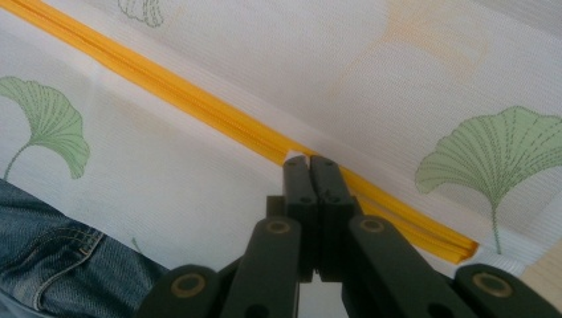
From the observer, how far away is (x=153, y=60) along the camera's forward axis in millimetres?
121

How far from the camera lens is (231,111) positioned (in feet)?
0.40

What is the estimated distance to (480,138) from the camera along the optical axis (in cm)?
10.4

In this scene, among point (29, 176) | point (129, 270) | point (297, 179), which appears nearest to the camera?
point (297, 179)

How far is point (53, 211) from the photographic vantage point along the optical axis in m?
0.21

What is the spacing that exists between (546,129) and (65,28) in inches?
7.63

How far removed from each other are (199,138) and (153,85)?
30 mm

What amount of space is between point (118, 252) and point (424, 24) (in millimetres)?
225

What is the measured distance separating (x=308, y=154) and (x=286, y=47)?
0.04 meters

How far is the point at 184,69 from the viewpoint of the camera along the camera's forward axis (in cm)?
12.0

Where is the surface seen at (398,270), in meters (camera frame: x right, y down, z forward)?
(0.022, 0.021, 0.055)

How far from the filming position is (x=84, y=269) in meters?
0.20

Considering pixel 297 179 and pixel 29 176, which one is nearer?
pixel 297 179

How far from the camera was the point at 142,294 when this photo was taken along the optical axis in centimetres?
19.4

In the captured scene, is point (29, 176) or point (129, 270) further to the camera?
point (129, 270)

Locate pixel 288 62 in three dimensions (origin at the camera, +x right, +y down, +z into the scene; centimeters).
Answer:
(0.3, -3.7, 11.2)

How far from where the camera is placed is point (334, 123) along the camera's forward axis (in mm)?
114

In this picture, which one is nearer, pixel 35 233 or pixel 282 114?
pixel 282 114

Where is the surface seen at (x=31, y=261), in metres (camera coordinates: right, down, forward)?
(-0.168, 0.069, 0.193)

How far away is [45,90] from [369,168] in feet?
0.49

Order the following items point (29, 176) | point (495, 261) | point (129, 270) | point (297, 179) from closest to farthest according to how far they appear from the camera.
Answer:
1. point (297, 179)
2. point (495, 261)
3. point (29, 176)
4. point (129, 270)

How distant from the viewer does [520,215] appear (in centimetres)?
10.8

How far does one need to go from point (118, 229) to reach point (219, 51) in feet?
0.34
